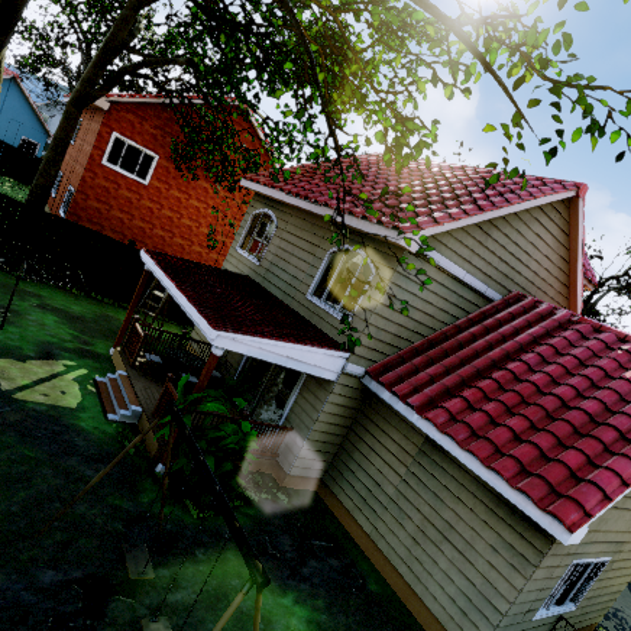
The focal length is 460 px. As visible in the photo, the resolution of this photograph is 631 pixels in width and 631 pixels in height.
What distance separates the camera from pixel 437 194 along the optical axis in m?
11.7

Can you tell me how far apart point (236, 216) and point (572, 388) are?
64.0ft

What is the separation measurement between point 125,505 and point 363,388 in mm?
5560

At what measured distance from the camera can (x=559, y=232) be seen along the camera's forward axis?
1228 cm

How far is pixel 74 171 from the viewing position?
22.9 metres

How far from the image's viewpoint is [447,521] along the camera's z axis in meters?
8.31

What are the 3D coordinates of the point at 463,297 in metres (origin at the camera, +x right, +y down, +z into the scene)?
(3.65, -0.41, 11.35)

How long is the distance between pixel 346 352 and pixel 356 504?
3449 millimetres

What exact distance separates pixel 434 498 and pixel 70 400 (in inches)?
313

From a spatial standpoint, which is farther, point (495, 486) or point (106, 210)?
point (106, 210)

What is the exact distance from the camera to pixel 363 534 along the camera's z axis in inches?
381

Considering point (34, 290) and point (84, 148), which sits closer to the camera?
point (34, 290)

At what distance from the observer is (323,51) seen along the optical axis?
464cm

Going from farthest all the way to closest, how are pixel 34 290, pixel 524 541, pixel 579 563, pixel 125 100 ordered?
1. pixel 125 100
2. pixel 34 290
3. pixel 579 563
4. pixel 524 541

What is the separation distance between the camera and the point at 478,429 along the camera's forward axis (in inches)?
327

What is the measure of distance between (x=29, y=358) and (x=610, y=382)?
12.6m

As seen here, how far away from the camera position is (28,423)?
8567mm

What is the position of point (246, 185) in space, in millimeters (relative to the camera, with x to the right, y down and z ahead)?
(-2220, -4173, 15756)

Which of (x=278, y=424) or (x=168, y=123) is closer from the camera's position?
(x=278, y=424)

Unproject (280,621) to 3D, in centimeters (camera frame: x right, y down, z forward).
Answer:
(-53, 467, 664)

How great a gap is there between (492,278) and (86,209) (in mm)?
17795

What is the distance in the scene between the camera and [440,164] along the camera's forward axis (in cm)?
1498

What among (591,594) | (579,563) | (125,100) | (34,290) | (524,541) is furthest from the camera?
(125,100)
